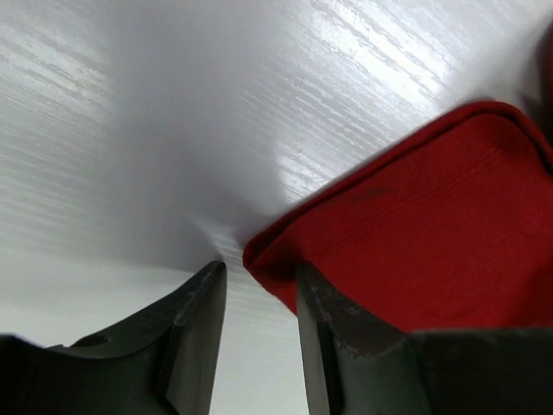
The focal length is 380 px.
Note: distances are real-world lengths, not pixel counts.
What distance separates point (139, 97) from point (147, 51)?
1.2 cm

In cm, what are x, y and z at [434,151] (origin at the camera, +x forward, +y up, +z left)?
(13.6, 2.0, -5.6)

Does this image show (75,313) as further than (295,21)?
Yes

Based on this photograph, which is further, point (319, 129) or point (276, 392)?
point (276, 392)

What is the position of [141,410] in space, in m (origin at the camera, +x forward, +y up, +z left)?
(0.063, -0.034, 0.023)

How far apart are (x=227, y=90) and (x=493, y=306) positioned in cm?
17.9

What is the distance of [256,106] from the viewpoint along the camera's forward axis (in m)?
0.113

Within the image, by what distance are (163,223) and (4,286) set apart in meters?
0.060

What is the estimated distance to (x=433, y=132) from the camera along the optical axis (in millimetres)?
131

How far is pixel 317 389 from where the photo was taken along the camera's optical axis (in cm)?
8.6

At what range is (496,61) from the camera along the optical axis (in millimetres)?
122

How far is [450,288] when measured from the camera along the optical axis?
18.4 cm

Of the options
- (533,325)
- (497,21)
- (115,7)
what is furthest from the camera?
(533,325)

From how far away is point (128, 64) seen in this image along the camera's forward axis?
0.326ft

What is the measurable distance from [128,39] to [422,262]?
14.0cm

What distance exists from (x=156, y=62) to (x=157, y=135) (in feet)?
0.068

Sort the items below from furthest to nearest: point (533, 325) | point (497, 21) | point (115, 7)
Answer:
point (533, 325)
point (497, 21)
point (115, 7)

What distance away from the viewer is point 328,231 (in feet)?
0.481

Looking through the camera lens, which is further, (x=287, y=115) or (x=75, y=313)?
(x=75, y=313)

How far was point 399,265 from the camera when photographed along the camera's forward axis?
0.166m

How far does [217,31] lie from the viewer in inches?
3.92

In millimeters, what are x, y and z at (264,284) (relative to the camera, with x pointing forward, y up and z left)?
(152, -30, 5)

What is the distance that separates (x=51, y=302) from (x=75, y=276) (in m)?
0.016
